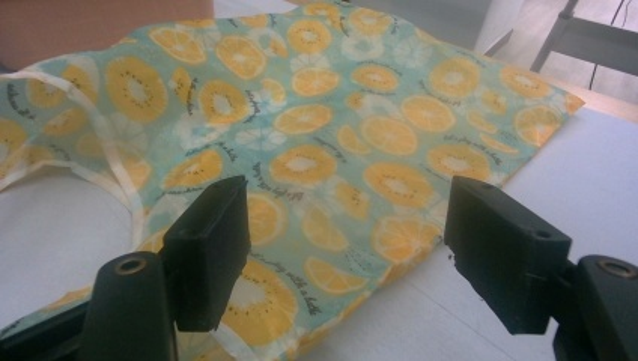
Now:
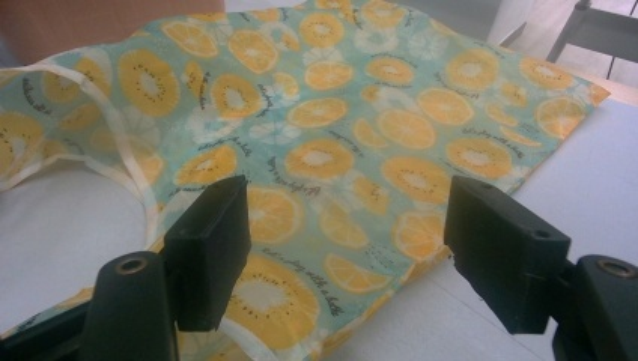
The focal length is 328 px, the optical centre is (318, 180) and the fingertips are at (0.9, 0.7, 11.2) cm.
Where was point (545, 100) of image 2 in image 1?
[523, 108]
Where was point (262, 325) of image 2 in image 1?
[241, 321]
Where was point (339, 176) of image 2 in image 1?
[321, 182]
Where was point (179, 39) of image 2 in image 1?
[167, 46]
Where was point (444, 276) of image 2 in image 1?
[421, 278]
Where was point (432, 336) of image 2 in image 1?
[409, 337]
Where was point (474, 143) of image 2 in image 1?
[455, 150]
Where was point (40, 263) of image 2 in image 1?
[25, 269]
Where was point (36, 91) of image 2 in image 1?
[21, 96]
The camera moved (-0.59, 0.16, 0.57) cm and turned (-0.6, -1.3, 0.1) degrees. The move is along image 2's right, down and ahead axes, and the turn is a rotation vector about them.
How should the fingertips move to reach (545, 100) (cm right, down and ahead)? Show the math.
Match in image 1: (523, 108)
Lens distortion: small
Without the rotation = (523, 108) rotated by (0.6, 1.3, -0.1) degrees = (534, 103)
Shift in x = 534 - 545 = -11 px
Pixels from centre = 534 - 318 = 216 px
Depth = (focal length × move right - pixels from centre × move ahead) / shift = (328 × (-0.59) - 216 × 0.57) / (-11) = (-193.52 - 123.12) / (-11) = -316.64 / (-11) = 28.8 cm
Right of the camera ≈ 20.1 cm
Down from the camera ≈ -7.1 cm
From the fingertips = (right, down, depth) - fingertips = (20.1, -7.1, 28.8) - (0.9, 0.7, 11.2) = (19.2, -7.8, 17.6) cm
Is that point where the fingertips would close? no
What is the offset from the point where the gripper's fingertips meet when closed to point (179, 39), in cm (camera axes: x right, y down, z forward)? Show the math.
Match in image 1: (167, 46)
Lens distortion: small
Without the rotation = (167, 46) rotated by (0.6, 1.3, -0.1) degrees = (175, 44)
Shift in y = 44 - 39 = 5 px, too small to triangulate
Estimated depth ≈ 27.2 cm
Right of the camera = (x - centre x) × depth / focal length = (179 - 318) × 27.2 / 328 = -11.5 cm
Down from the camera = (y - centre y) × depth / focal length = (39 - 180) × 27.2 / 328 = -11.7 cm
From the fingertips = (right, down, depth) - fingertips = (-11.5, -11.7, 27.2) - (0.9, 0.7, 11.2) = (-12.4, -12.4, 16.0) cm
Is that point where the fingertips would close? no
